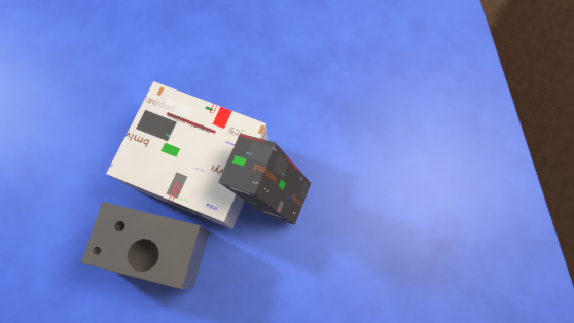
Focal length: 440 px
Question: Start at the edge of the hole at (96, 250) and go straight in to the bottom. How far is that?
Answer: 0.6 centimeters

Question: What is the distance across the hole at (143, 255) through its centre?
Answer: 2.5 centimeters

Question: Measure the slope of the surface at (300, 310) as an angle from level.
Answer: 0 degrees

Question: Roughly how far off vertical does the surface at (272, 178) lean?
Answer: 21 degrees

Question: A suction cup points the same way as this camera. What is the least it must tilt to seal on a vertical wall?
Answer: 76 degrees

